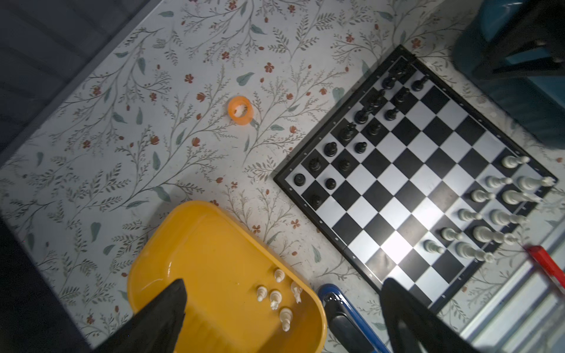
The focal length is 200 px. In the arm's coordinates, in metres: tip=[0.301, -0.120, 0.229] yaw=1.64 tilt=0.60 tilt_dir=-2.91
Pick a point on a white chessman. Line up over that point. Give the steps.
White chessman: at (511, 162)
Where the gripper would land: (296, 230)
Offset right in the image: about 0.296 m
Offset up in the image: about 0.089 m
Image right, in the arm's axes = (cos(yaw), sin(yaw)) = (cos(1.64), sin(1.64)) = (-0.069, 0.998)
Image up, in the arm's axes = (-sin(yaw), cos(yaw)) = (-0.998, -0.069)
Move = offset right * image right + offset up * image up = 0.296 * (-0.069, 0.998) + 0.089 * (-0.998, -0.069) = (-0.109, 0.289) m
Goal = tip + move = (0.301, -0.120) + (-0.109, 0.289) = (0.192, 0.169) m
Distance to move = sqrt((-0.109)^2 + 0.289^2) = 0.309 m
Lined up already (within 0.02 m)? 0.309 >= 0.02, so no
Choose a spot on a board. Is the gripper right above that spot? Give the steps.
Board: at (432, 153)
Where the gripper would land: (296, 230)
Offset right in the image: about 0.201 m
Offset up in the image: about 0.104 m
Image right, in the arm's axes = (cos(yaw), sin(yaw)) = (cos(1.64), sin(1.64)) = (-0.069, 0.998)
Image up, in the arm's axes = (-sin(yaw), cos(yaw)) = (-0.998, -0.069)
Move = offset right * image right + offset up * image up = 0.201 * (-0.069, 0.998) + 0.104 * (-0.998, -0.069) = (-0.118, 0.193) m
Goal = tip + move = (0.301, -0.120) + (-0.118, 0.193) = (0.183, 0.073) m
Distance to move = sqrt((-0.118)^2 + 0.193^2) = 0.226 m
Lined up (within 0.02 m)? 0.226 >= 0.02, so no
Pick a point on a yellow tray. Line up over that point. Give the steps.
Yellow tray: at (201, 249)
Where the gripper would land: (296, 230)
Offset right in the image: about -0.151 m
Offset up in the image: about -0.027 m
Image right, in the arm's axes = (cos(yaw), sin(yaw)) = (cos(1.64), sin(1.64)) = (-0.069, 0.998)
Image up, in the arm's axes = (-sin(yaw), cos(yaw)) = (-0.998, -0.069)
Move = offset right * image right + offset up * image up = -0.151 * (-0.069, 0.998) + (-0.027) * (-0.998, -0.069) = (0.037, -0.149) m
Goal = tip + move = (0.301, -0.120) + (0.037, -0.149) = (0.338, -0.269) m
Distance to move = sqrt(0.037^2 + (-0.149)^2) = 0.154 m
Lined up already (within 0.02 m)? 0.154 >= 0.02, so no
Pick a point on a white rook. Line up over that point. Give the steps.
White rook: at (501, 218)
Where the gripper would land: (296, 230)
Offset right in the image: about 0.274 m
Offset up in the image: about 0.018 m
Image right, in the arm's axes = (cos(yaw), sin(yaw)) = (cos(1.64), sin(1.64)) = (-0.069, 0.998)
Image up, in the arm's axes = (-sin(yaw), cos(yaw)) = (-0.998, -0.069)
Move = offset right * image right + offset up * image up = 0.274 * (-0.069, 0.998) + 0.018 * (-0.998, -0.069) = (-0.037, 0.272) m
Goal = tip + move = (0.301, -0.120) + (-0.037, 0.272) = (0.264, 0.152) m
Distance to move = sqrt((-0.037)^2 + 0.272^2) = 0.275 m
Lined up already (within 0.02 m)? 0.275 >= 0.02, so no
